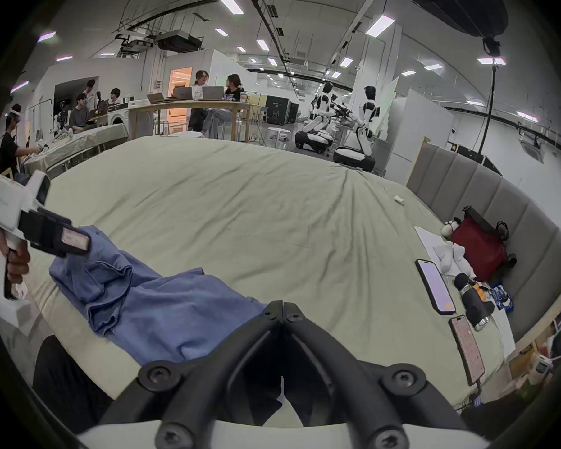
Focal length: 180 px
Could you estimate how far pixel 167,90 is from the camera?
486.3 centimetres.
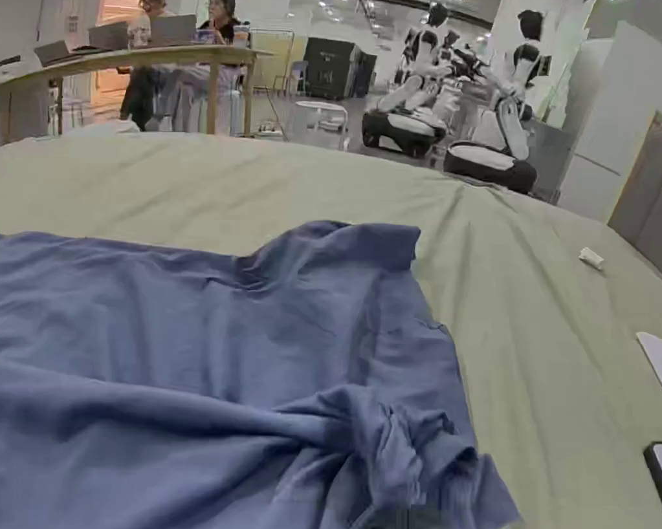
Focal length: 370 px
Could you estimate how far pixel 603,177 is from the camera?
235.9 centimetres.
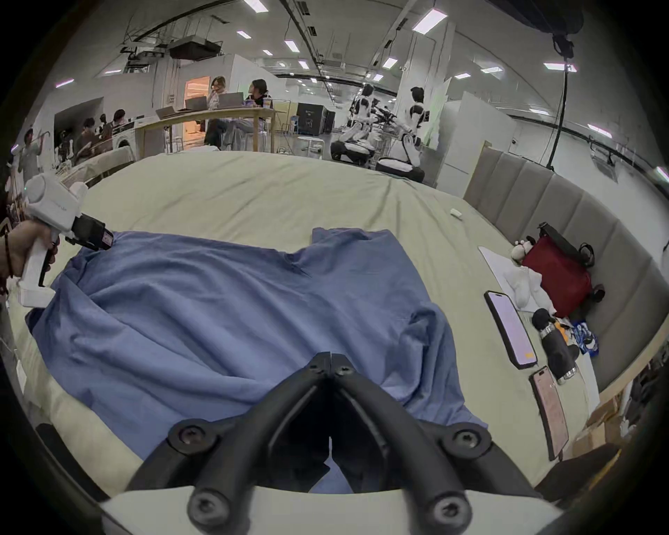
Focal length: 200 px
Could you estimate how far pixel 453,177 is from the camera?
243.7 centimetres.
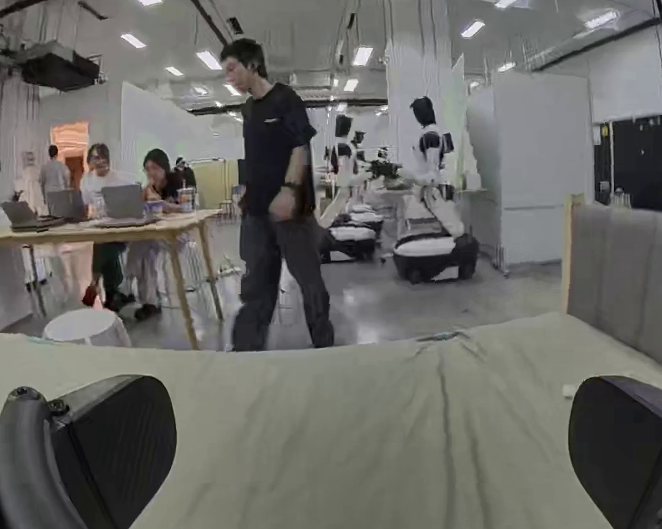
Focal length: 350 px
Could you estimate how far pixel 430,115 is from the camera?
266.2 centimetres.
